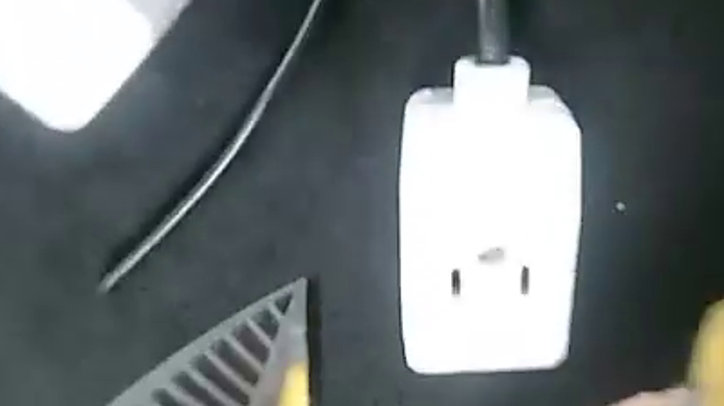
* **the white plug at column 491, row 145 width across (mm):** 30
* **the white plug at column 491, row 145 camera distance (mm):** 130
